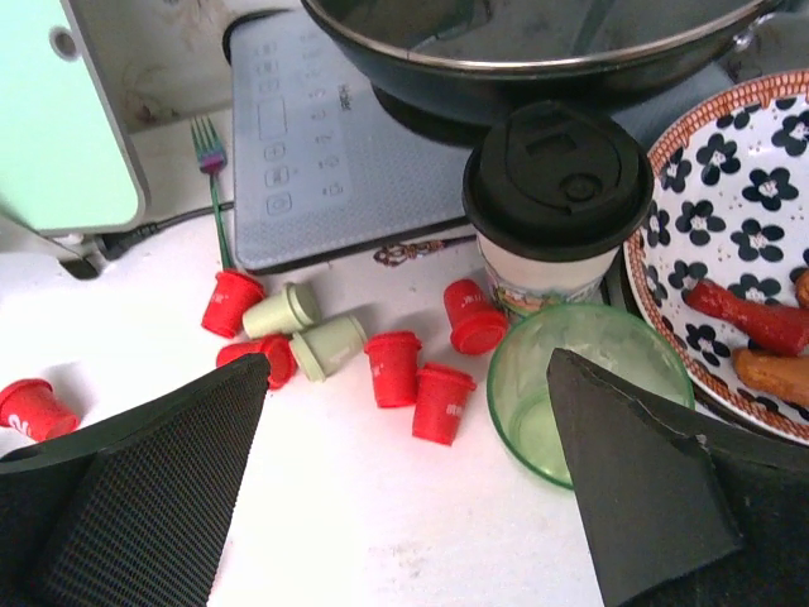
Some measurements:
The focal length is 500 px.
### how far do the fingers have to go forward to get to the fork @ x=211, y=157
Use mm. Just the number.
296

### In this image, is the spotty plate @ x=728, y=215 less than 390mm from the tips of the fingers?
yep

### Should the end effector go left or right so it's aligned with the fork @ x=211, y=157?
left

